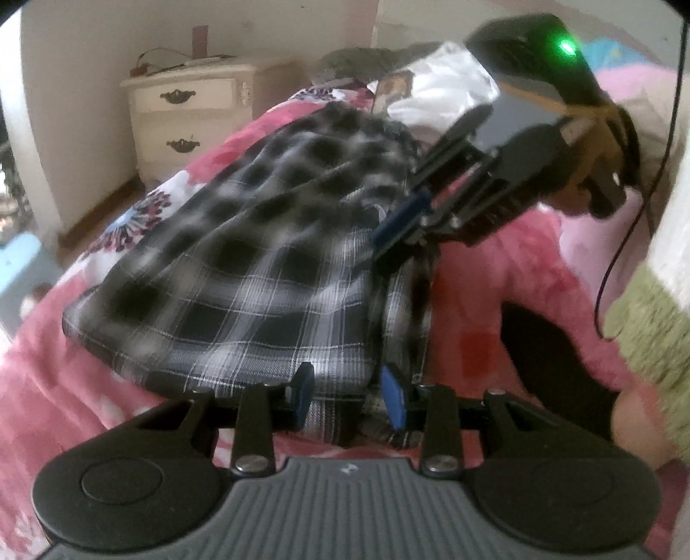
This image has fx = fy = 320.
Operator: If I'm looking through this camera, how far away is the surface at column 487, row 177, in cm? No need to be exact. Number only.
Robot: 16
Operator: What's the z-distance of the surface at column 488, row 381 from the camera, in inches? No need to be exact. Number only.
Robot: 9
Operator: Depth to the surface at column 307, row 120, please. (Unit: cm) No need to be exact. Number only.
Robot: 41
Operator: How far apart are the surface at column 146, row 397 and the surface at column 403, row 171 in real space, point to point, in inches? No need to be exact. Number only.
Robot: 14
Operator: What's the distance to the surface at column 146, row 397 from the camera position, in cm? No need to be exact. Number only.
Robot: 16
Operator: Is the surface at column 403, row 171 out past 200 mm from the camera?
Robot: Yep
